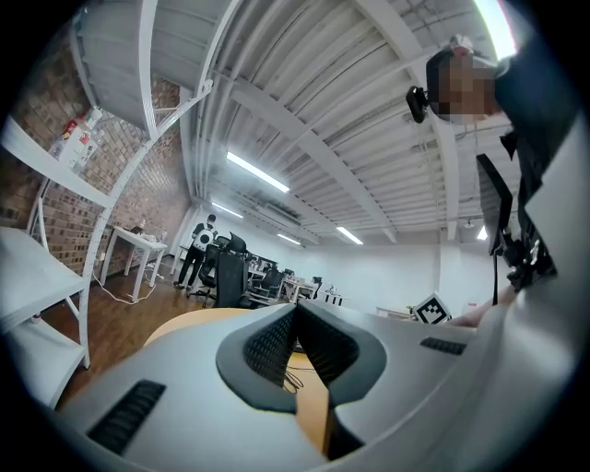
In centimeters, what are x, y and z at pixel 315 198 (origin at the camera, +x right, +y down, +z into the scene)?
(46.1, -91.6, 333.6)

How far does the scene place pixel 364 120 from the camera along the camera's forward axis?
52.53 inches

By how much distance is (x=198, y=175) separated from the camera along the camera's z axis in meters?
2.89

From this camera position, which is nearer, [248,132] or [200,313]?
[200,313]

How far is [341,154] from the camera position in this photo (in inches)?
77.07

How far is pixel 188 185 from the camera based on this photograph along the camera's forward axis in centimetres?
312.3

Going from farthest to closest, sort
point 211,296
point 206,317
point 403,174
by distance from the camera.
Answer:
point 211,296 → point 403,174 → point 206,317

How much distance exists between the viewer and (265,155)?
2379mm

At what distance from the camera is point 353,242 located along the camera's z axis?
15.054 feet

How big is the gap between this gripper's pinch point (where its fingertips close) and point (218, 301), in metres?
1.20

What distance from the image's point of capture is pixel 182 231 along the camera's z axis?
4178mm

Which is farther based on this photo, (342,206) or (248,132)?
(342,206)

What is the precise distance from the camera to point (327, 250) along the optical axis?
5255 millimetres

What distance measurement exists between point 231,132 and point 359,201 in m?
2.63

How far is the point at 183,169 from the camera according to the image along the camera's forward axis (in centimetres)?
236.3

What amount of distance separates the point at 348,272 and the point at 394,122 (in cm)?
419.6

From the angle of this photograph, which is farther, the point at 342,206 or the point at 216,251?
the point at 342,206

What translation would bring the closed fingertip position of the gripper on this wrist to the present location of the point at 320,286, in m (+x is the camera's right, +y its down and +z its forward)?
(0.814, 1.730, 4.590)

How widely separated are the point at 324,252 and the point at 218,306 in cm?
459.2

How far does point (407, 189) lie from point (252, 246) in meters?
4.73

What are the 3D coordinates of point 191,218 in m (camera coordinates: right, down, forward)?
(-3.876, -0.653, 4.364)

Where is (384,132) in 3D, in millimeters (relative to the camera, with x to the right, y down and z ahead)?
(1141, -1349, 1379)

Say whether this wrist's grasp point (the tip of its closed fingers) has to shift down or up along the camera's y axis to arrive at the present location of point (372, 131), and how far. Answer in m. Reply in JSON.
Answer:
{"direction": "up", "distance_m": 1.427}

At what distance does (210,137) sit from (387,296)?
5301 millimetres

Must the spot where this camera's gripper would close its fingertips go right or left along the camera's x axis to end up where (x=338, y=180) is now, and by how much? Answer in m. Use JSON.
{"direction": "right", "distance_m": 0.670}

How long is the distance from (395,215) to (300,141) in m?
2.78

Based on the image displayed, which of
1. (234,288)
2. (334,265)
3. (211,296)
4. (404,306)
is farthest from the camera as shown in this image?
(334,265)
